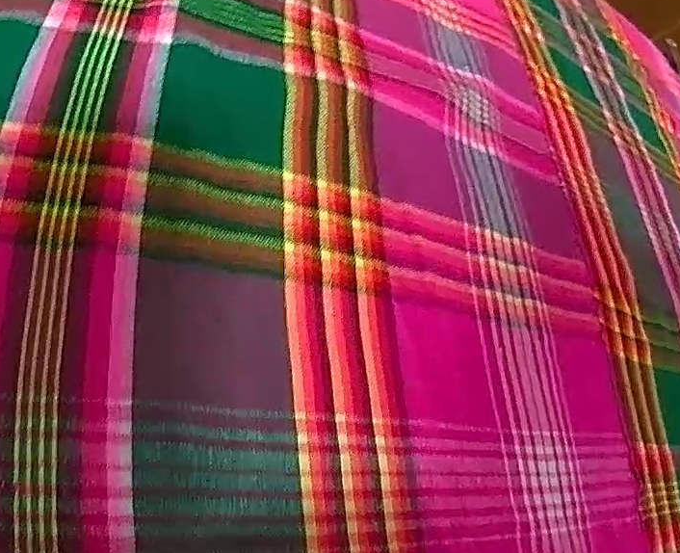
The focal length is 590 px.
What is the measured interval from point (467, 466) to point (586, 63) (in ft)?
0.938

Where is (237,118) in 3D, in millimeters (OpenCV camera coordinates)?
(-29, -45, 160)

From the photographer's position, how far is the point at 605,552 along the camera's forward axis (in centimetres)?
15.5

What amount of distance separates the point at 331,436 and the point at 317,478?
0.010 m

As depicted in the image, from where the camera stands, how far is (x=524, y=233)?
20.3 cm

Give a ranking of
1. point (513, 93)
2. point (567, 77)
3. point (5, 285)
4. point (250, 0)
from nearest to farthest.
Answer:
point (5, 285), point (250, 0), point (513, 93), point (567, 77)

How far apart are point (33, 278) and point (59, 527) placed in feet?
0.165

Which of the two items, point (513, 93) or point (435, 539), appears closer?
point (435, 539)

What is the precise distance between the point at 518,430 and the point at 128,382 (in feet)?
0.351

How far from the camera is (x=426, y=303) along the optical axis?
0.536 feet

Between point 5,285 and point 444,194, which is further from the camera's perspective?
point 444,194

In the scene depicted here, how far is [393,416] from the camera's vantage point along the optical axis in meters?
0.140

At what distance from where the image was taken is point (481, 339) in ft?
0.555

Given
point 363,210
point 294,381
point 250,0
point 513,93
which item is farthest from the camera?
point 513,93

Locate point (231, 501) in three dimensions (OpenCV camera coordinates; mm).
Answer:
(-23, 43, 112)

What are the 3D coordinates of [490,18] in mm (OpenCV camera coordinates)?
(68, -136, 279)

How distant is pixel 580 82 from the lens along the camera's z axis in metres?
0.309

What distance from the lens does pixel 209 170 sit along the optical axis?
148 millimetres

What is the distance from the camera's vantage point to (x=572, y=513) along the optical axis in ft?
0.508

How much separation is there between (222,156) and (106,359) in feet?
0.204

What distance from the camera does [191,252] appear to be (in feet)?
0.441

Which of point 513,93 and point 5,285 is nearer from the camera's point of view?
point 5,285

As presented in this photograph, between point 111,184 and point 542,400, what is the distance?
0.135 m
